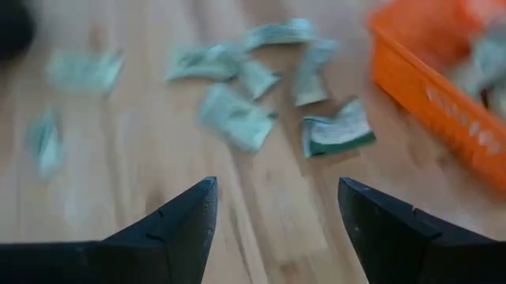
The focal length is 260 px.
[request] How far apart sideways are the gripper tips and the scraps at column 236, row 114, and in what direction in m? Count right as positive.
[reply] -0.026
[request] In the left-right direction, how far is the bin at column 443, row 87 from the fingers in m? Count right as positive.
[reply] 0.087
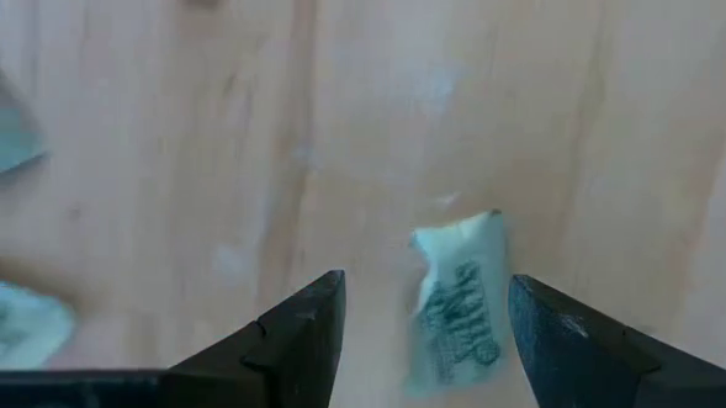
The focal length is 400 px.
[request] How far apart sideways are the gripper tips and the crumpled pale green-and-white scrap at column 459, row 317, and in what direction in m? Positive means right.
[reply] 0.009
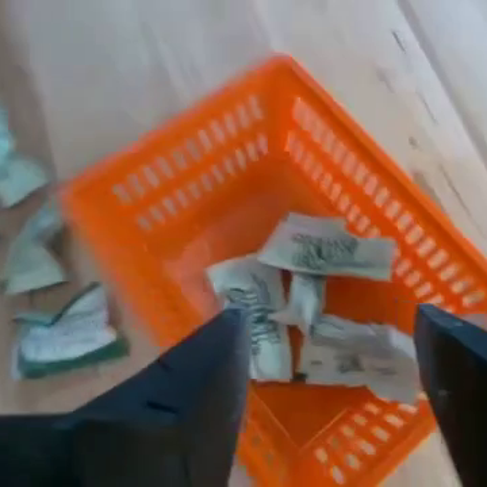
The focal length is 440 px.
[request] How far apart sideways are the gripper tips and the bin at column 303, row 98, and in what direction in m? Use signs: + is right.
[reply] -0.007
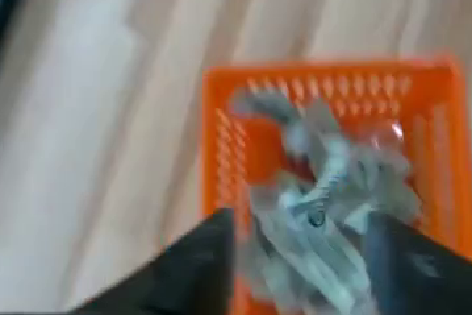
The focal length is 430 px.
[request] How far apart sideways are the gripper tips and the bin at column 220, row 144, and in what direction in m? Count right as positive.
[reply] -0.033
